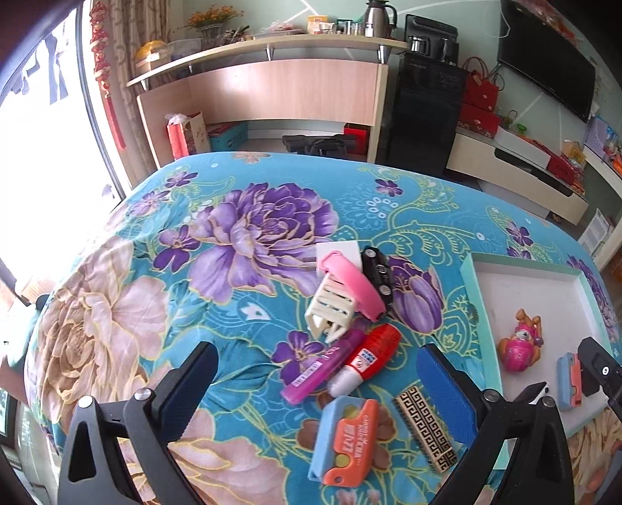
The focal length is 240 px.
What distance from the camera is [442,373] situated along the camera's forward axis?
0.082 meters

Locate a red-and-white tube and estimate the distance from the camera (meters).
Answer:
[369,359], 0.172 meters

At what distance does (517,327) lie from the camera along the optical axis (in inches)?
7.25

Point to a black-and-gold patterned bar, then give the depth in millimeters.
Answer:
(426, 427), 139 millimeters

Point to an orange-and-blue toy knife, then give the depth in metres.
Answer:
(344, 439), 0.134 metres

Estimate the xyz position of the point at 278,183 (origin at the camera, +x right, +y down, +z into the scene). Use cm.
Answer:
(-5.7, -14.0, 34.7)

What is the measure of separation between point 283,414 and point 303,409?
0.016 meters

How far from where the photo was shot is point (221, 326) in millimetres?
204

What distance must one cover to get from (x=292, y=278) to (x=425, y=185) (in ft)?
0.910

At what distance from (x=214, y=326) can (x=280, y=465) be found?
134 millimetres

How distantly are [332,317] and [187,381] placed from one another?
0.107 metres

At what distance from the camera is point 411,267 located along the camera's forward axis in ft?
0.838

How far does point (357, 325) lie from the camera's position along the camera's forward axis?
21.2cm

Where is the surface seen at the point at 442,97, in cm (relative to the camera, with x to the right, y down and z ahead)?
(60.6, -84.3, 78.5)

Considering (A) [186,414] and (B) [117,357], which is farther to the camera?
(B) [117,357]

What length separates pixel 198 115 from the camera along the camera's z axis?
1005 mm

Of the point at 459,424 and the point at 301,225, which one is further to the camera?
the point at 301,225

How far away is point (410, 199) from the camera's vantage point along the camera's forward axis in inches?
12.68

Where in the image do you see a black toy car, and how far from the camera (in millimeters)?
[377,272], 212 millimeters

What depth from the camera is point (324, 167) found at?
0.379 meters

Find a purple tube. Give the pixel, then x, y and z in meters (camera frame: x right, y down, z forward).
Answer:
(319,369), at (0.003, 0.072, 0.169)

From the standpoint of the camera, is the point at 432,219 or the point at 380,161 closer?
the point at 432,219

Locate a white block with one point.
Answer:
[339,246]
